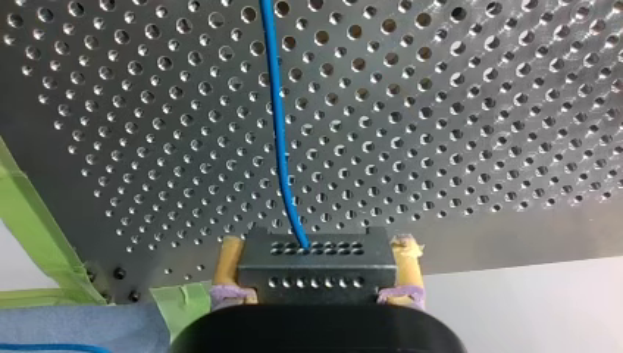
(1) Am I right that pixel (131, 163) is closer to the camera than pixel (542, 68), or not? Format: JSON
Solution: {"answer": false}
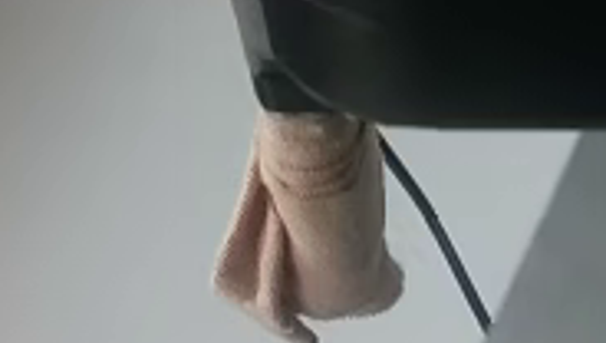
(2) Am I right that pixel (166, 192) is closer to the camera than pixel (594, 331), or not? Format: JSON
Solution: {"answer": false}
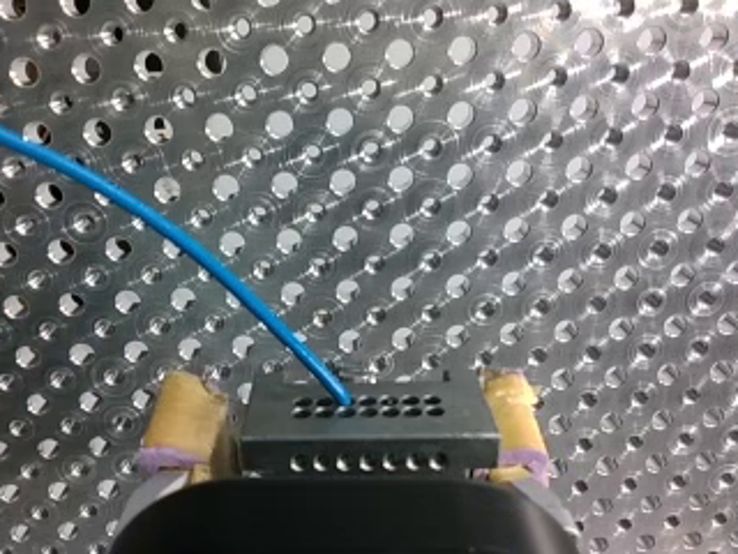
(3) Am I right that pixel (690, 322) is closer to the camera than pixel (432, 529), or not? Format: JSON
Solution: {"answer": false}
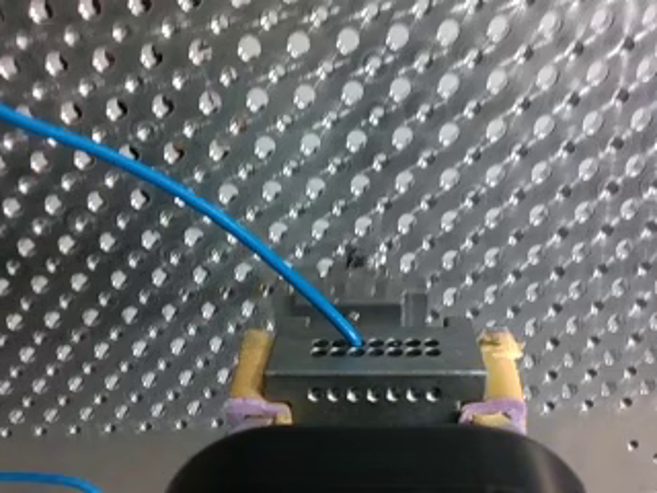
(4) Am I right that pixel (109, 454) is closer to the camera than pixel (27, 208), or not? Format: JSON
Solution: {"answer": false}
